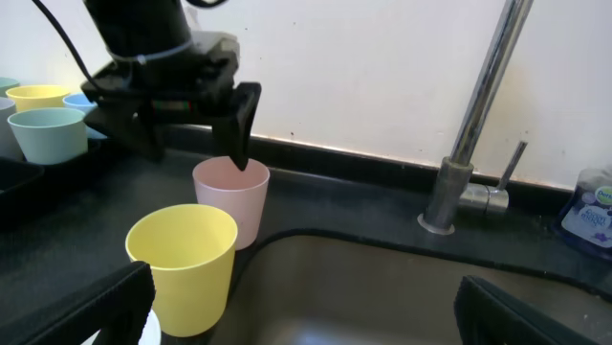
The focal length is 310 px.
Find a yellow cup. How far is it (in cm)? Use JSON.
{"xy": [182, 239], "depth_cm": 26.4}
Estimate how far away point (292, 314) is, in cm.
29.3
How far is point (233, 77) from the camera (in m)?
0.243
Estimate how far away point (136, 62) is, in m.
0.202
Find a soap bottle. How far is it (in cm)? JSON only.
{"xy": [583, 223], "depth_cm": 40.0}
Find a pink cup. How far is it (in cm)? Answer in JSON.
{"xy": [239, 191], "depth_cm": 29.4}
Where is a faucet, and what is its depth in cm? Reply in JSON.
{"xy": [457, 193], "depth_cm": 37.6}
